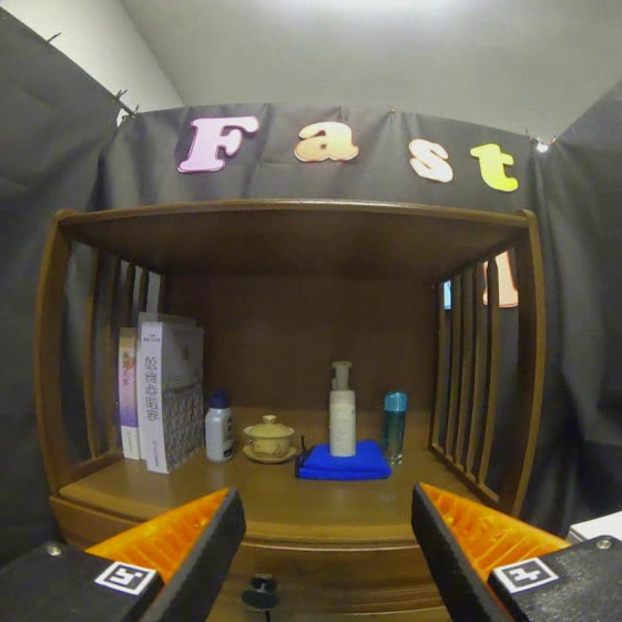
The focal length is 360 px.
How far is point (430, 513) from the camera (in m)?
0.114
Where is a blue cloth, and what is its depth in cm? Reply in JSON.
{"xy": [363, 467], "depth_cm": 49.7}
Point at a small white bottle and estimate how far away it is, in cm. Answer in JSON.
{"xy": [220, 414], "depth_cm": 52.9}
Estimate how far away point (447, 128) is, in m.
1.117
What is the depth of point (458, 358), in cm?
55.1
